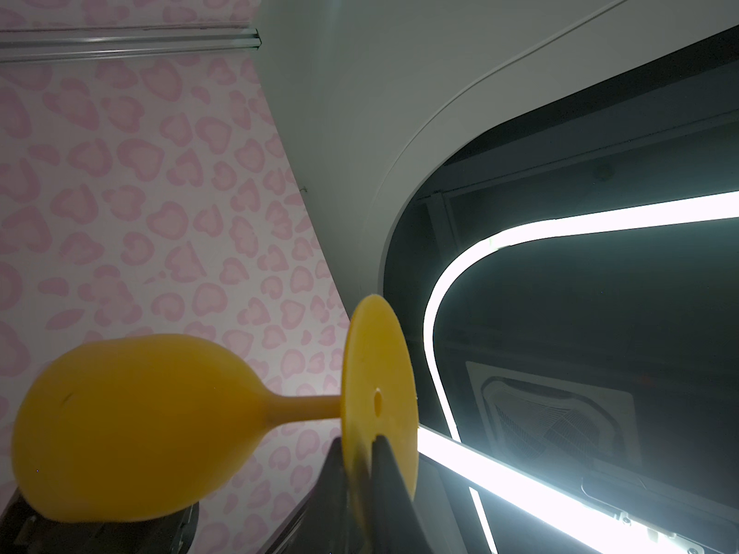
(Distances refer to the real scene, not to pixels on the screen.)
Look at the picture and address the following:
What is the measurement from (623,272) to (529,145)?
81.9 cm

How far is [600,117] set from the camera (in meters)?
1.548

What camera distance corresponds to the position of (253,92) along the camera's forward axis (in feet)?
2.361

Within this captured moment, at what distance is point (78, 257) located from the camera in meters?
0.517

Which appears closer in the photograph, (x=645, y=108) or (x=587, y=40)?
(x=587, y=40)

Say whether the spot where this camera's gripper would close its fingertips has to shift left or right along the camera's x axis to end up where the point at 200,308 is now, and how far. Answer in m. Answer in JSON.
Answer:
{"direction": "left", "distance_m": 0.358}

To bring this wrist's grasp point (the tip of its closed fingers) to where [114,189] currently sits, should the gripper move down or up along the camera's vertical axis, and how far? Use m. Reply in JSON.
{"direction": "up", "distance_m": 0.200}

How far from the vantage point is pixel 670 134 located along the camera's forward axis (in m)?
1.421

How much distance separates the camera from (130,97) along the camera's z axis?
0.563 metres

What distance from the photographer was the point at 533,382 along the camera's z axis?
2138 mm

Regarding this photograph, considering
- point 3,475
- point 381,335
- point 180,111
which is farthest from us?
point 180,111

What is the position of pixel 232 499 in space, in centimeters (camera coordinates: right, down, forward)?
(-31.0, 46.8, 68.3)

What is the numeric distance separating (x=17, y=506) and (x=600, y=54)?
5.401 ft

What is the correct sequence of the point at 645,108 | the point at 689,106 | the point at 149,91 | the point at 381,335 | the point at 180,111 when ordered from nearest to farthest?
1. the point at 381,335
2. the point at 149,91
3. the point at 180,111
4. the point at 689,106
5. the point at 645,108

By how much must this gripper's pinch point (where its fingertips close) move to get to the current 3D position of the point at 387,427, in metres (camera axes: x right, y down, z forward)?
(0.011, 0.000, 0.019)

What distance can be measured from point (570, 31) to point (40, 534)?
1.624m

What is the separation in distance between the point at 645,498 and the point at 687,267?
1.526 metres

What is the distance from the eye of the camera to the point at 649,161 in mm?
1621

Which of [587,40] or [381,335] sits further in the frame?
[587,40]

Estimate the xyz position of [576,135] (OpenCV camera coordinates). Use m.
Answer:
(1.064, -0.685, 1.645)

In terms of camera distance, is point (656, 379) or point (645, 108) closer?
point (645, 108)

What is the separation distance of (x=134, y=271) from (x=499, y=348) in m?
2.285

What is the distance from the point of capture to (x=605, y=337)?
6.171ft

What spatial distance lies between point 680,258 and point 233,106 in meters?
1.997

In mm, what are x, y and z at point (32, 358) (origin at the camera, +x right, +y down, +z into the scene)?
(-549, 125, 480)

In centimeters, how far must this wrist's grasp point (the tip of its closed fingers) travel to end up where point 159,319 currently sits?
65.4

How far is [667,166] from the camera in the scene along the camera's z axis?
1.586 m
